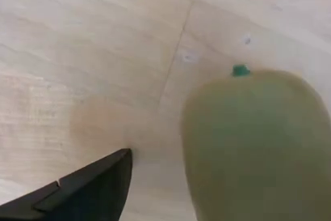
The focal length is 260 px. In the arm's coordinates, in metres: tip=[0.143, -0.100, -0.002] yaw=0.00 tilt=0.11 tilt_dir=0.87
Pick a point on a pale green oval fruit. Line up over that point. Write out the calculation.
Pale green oval fruit: pixel (258, 153)
Going straight down, the gripper lands at: (225, 157)
Offset right in the image ~ 0.005 m
Offset up in the image ~ 0.015 m
Image right, in the arm's axes = (cos(yaw), sin(yaw)) = (cos(0.00), sin(0.00)) = (1.000, 0.000)
Image up, in the arm's axes = (-sin(yaw), cos(yaw)) = (0.000, 1.000)
Move = offset right * image right + offset up * image up = 0.005 * (1.000, 0.000) + 0.015 * (0.000, 1.000) = (0.005, 0.015) m
Target = tip + move = (0.143, -0.100) + (0.005, 0.015) = (0.148, -0.085) m
Length of the move = sqrt(0.005**2 + 0.015**2) = 0.016 m
Lined up already (within 0.02 m)? 0.016 < 0.02, so yes
